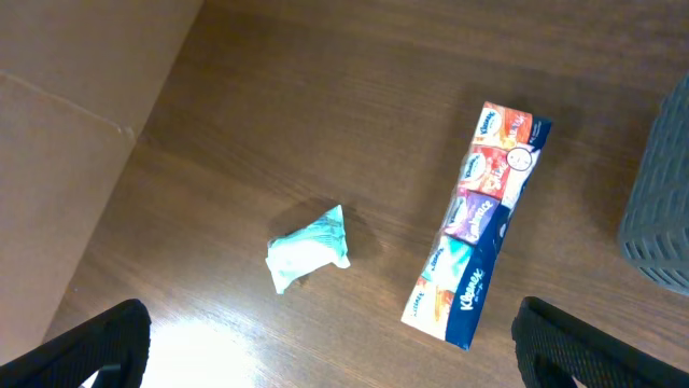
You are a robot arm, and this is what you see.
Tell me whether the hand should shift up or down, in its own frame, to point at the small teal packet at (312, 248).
Down.
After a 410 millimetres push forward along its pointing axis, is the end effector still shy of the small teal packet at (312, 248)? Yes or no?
No.
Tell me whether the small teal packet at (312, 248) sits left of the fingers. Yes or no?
Yes.
